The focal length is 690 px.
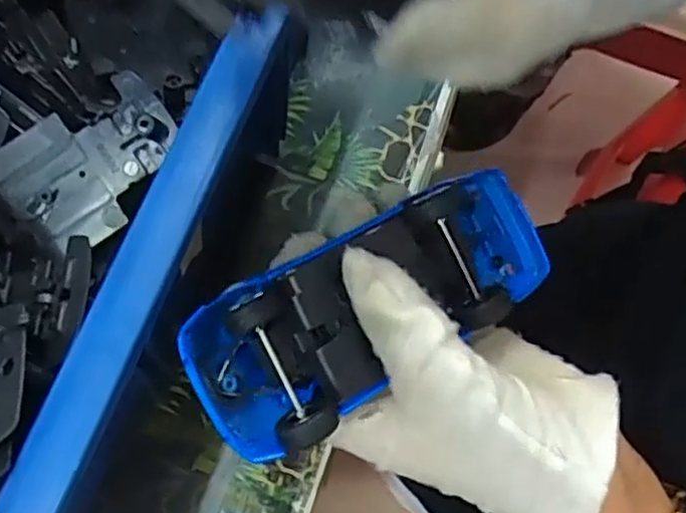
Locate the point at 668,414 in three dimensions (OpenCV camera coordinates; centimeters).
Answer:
(32.0, 15.5, 69.1)

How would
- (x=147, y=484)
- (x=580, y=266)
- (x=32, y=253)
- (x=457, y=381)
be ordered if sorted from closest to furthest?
(x=457, y=381) → (x=32, y=253) → (x=147, y=484) → (x=580, y=266)

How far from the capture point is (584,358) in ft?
2.342

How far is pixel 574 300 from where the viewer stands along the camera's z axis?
0.699 m

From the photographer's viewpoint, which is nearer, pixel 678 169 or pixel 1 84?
pixel 1 84

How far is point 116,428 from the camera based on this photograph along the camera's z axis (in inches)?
11.58

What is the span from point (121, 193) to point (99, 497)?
131mm

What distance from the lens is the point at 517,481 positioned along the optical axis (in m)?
0.220

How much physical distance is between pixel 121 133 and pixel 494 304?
14.8 centimetres

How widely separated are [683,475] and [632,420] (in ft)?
0.223

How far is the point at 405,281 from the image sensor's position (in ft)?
0.703

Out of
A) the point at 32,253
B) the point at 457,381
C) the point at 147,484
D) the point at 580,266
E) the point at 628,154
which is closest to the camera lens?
the point at 457,381

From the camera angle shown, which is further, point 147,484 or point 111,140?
point 147,484

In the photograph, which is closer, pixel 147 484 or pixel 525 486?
pixel 525 486

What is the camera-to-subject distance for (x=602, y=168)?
110.3cm

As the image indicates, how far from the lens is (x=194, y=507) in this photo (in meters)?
0.284

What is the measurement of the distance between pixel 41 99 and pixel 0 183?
38 mm

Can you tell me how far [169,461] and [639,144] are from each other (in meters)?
0.959

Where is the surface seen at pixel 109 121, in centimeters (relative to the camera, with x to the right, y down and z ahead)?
(-8.6, -4.9, 25.3)

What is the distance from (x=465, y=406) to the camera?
20.8 centimetres

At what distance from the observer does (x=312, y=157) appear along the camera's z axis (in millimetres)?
344

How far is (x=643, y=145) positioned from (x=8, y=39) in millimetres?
982

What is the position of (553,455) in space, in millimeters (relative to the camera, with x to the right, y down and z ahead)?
(64, 61, 213)
